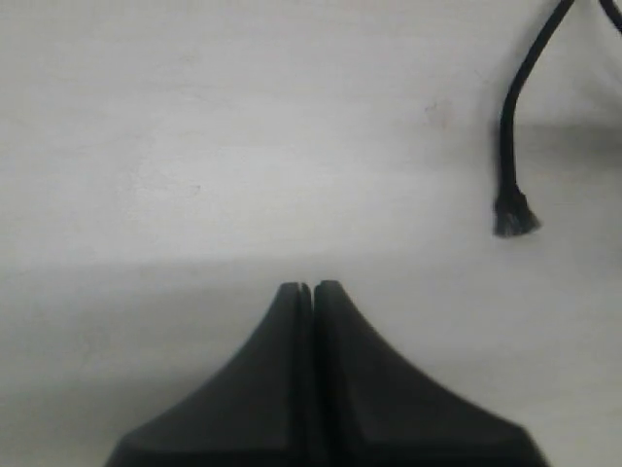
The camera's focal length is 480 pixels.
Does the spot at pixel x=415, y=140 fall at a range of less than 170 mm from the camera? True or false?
False
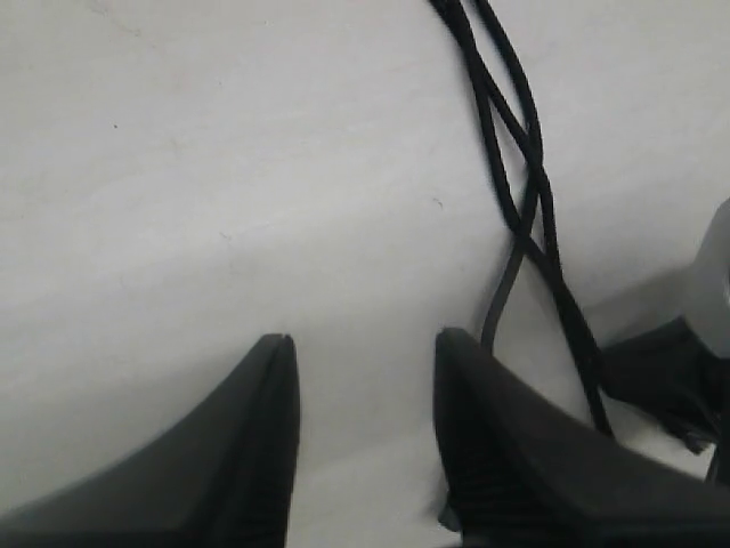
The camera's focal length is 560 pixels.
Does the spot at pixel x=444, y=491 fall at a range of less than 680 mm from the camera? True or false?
True
